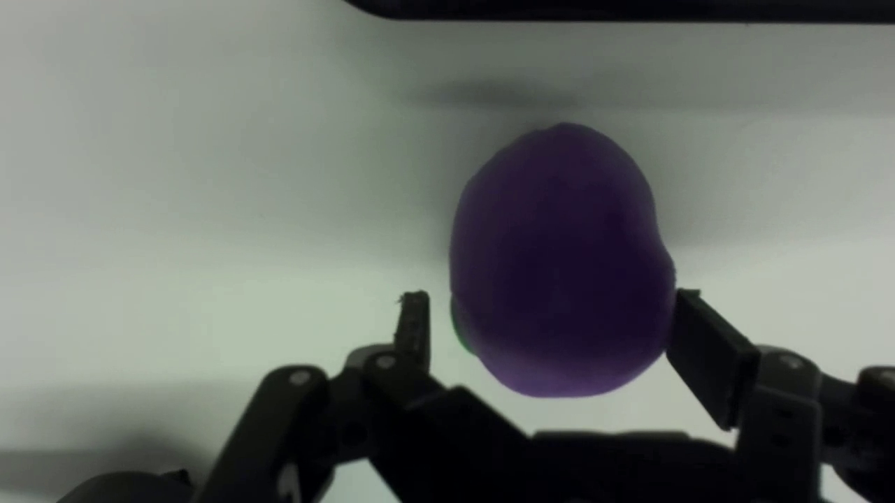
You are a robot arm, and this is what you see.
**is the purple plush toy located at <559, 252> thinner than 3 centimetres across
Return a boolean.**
False

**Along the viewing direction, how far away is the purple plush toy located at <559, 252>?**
Looks like 12.5 centimetres.

